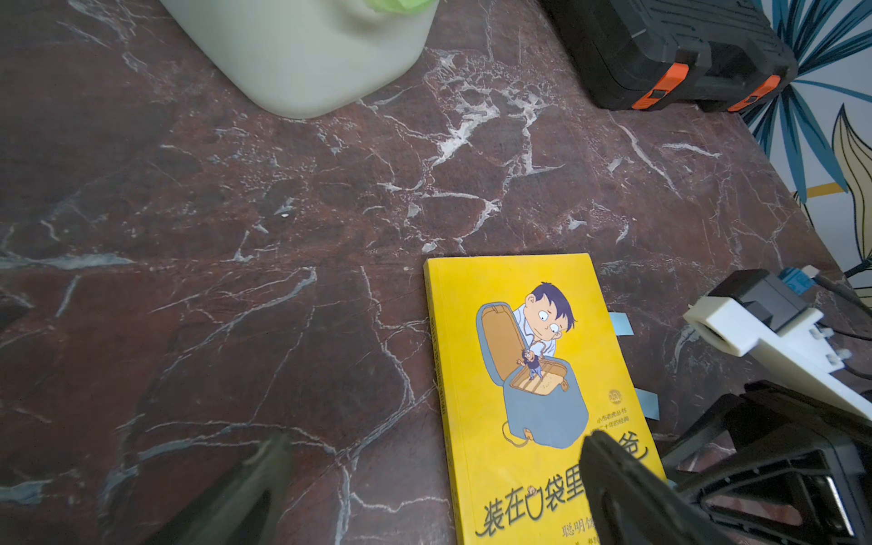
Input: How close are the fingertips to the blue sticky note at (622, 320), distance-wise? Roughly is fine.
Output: 0.25 metres
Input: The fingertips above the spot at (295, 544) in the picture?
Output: yes
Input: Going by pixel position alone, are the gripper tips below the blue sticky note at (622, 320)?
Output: yes
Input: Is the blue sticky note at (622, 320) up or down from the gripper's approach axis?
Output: down
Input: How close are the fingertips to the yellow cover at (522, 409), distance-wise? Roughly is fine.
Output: 0.13 metres
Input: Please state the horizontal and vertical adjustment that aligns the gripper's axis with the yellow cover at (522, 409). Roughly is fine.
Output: right by 0.06 metres, down by 0.08 metres
